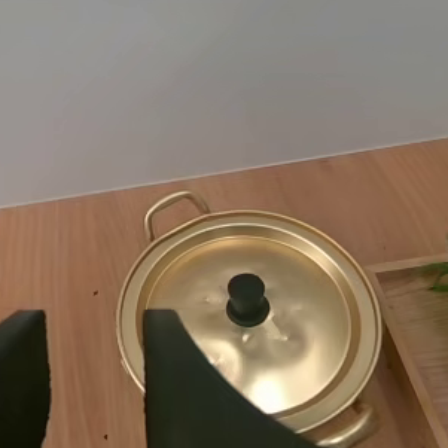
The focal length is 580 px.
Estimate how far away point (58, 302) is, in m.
0.489
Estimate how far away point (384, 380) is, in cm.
41.1
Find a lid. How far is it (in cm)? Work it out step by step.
Position in the image: (277, 305)
Opposite edges: (128, 278), (378, 348)
Apparent size = √((378 - 128)² + (348 - 278)²) = 260 px
True size ≈ 16.8 cm
Depth = focal length × true size / apparent size = 580 × 16.8 / 260 = 37.5 cm
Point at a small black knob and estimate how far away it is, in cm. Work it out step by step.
Position in the image: (247, 305)
Opposite edges: (247, 273), (247, 326)
Apparent size = 326 - 273 = 53 px
True size ≈ 3.4 cm
Depth = focal length × true size / apparent size = 580 × 3.4 / 53 = 37.2 cm
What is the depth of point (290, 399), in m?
0.332
